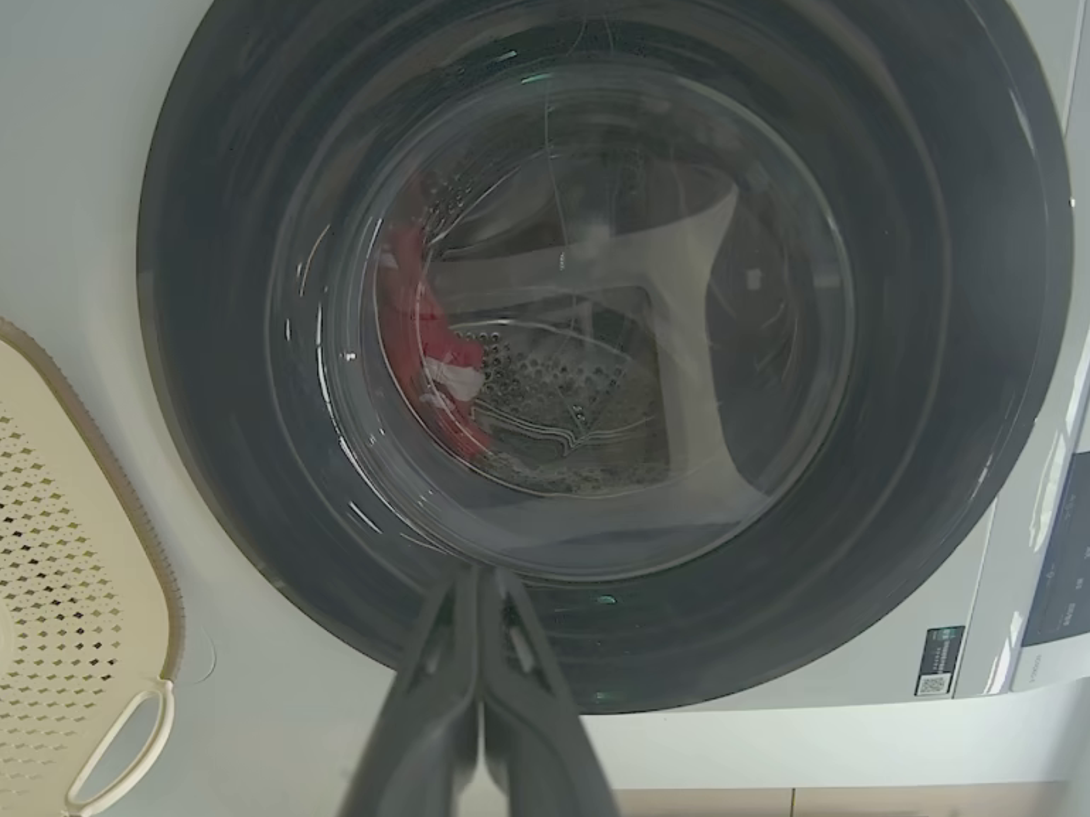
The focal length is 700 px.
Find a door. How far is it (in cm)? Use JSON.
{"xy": [974, 252], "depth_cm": 28.7}
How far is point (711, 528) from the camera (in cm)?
40.6
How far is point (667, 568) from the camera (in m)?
0.42
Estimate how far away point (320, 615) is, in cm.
43.0
